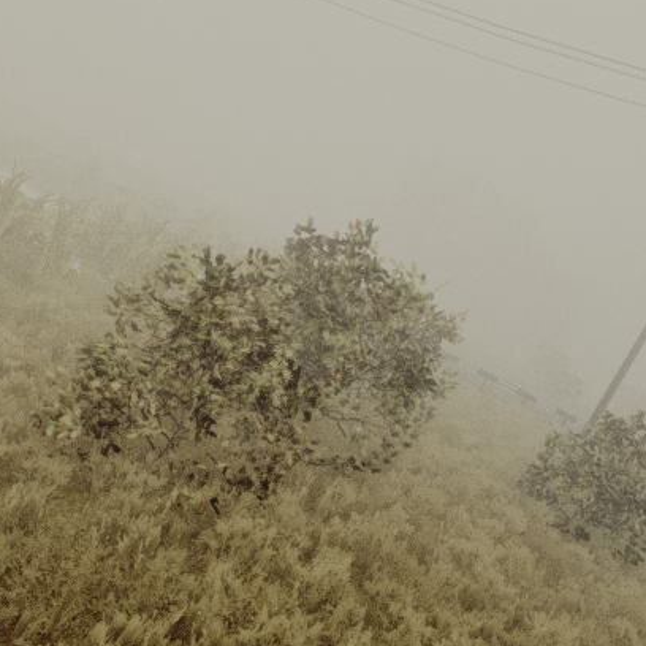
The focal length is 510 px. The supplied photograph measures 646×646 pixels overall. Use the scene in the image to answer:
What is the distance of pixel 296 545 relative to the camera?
5.91 m

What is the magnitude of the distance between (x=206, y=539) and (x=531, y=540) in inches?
220

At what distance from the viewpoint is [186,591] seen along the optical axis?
4.28 metres

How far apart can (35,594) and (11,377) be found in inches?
140

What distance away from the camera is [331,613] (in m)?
5.06

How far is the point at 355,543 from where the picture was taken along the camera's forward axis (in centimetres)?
626

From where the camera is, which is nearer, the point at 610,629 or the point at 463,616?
the point at 463,616

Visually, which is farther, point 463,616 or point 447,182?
point 447,182

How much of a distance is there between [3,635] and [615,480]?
9.64 meters

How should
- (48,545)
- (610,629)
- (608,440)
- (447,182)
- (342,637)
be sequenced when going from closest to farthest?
1. (48,545)
2. (342,637)
3. (610,629)
4. (608,440)
5. (447,182)

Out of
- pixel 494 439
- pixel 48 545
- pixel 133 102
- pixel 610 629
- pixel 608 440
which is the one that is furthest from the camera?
pixel 133 102

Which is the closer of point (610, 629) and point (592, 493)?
point (610, 629)

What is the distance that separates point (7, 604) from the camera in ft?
13.4

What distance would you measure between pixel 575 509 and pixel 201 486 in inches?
323

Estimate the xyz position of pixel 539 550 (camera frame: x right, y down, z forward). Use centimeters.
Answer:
(359, 376, 778)

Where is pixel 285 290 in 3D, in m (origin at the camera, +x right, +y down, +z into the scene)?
(-0.39, -0.38, 6.29)

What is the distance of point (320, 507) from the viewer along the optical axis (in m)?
6.87

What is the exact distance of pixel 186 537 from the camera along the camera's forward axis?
5443 mm

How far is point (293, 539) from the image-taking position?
5824 millimetres

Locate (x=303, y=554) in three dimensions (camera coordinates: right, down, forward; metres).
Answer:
(-0.19, 2.67, 5.78)
